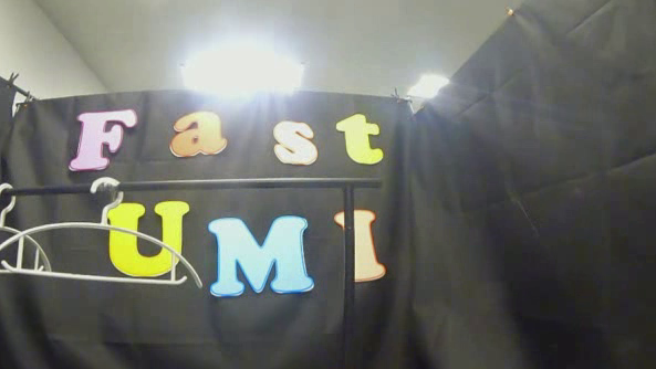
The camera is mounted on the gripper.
Prompt: Report the depth value at the spot at (196, 307).
a. 1.59 metres
b. 2.49 metres
c. 1.01 metres
d. 3.91 metres
Response: c.

Prompt: How much more depth does the spot at (194, 50) have than the spot at (306, 101)?
a. 1.12 metres
b. 2.13 metres
Response: a.

Prompt: which one is more distant the black rail located at (156, 186) or the spot at (352, 123)
a. the black rail located at (156, 186)
b. the spot at (352, 123)
Response: b.

Prompt: Quick one: depth of the spot at (214, 80)?
a. 1.32 metres
b. 2.86 metres
Response: b.

Prompt: Report the depth value at the spot at (104, 368).
a. 0.81 metres
b. 1.16 metres
c. 0.56 metres
d. 1.67 metres
Response: a.

Prompt: What distance is there between the black rail located at (156, 186) and the spot at (526, 269)?
a. 1.93 metres
b. 0.87 metres
c. 1.30 metres
Response: b.

Prompt: What's the depth of the spot at (526, 269) in this frame?
a. 0.79 metres
b. 0.54 metres
c. 0.36 metres
Response: a.

Prompt: In the actual world, the spot at (352, 123) is how far from the spot at (104, 368)?
a. 0.92 metres
b. 2.37 metres
c. 1.48 metres
d. 0.58 metres
Response: c.

